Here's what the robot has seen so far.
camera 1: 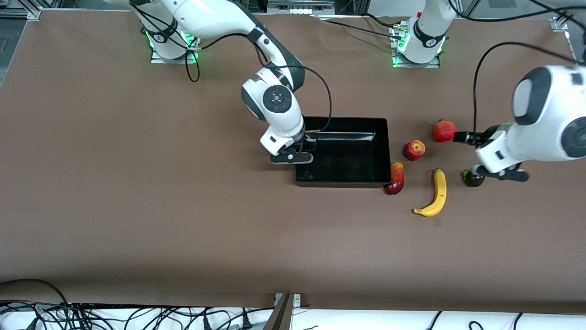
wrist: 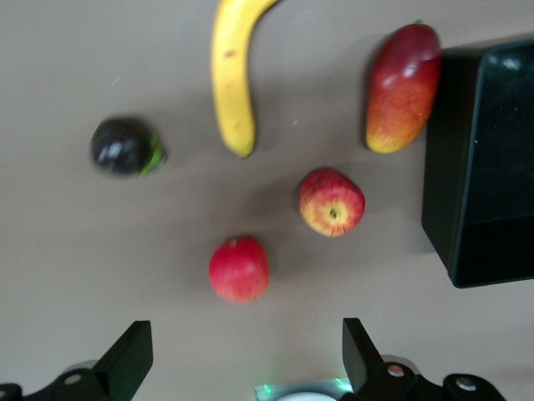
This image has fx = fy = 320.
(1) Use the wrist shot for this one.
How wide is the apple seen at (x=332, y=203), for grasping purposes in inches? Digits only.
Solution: 3.0
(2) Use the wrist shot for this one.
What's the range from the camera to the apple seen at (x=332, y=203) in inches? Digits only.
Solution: 13.4
